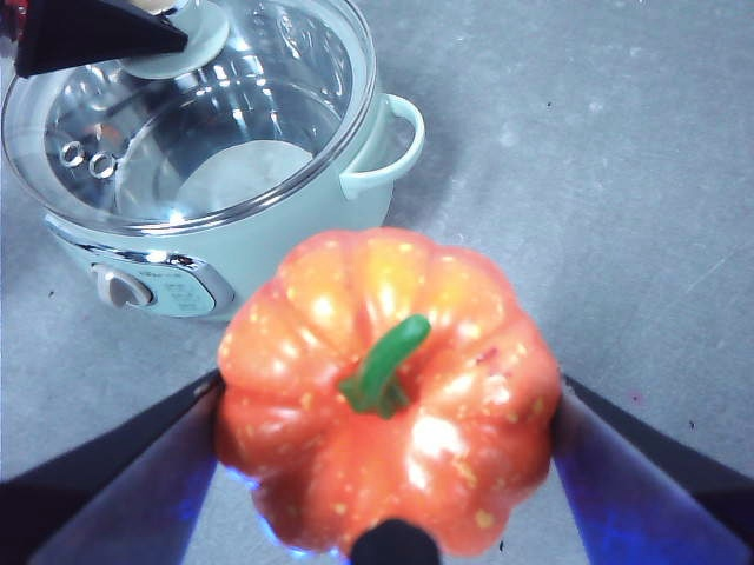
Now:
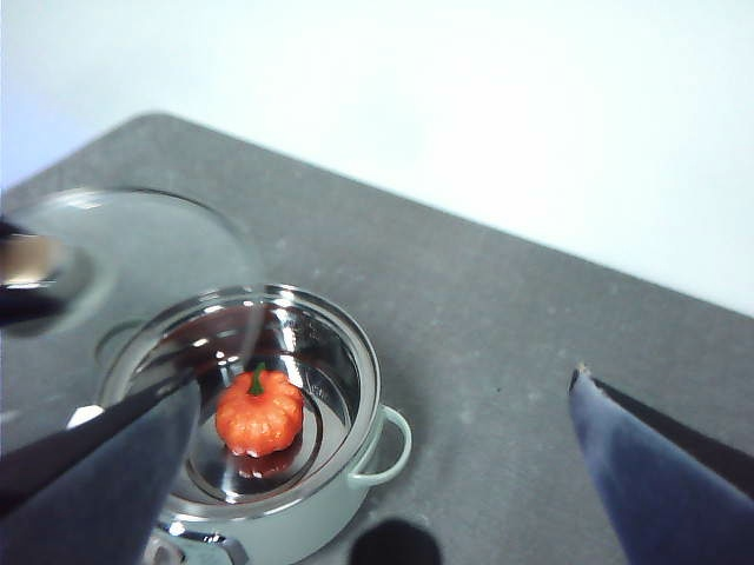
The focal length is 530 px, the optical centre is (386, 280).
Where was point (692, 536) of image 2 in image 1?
on the gripper
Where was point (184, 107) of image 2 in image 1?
out of view
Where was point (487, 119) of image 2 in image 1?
out of view
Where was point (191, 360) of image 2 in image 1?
[142, 88]
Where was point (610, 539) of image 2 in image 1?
[700, 254]
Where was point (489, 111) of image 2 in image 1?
out of view
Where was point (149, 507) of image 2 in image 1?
on the gripper
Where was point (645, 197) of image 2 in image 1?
out of view
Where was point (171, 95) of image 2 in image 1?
out of view
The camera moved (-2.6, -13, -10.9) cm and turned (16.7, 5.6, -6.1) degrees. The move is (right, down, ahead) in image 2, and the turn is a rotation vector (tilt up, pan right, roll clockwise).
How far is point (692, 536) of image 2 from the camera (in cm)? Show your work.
Match in image 1: it moves with the camera, so can't triangulate
Estimated depth ≈ 8.8 cm
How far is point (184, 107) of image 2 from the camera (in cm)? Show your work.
Match in image 1: out of view, so can't triangulate
Estimated depth ≈ 98.9 cm
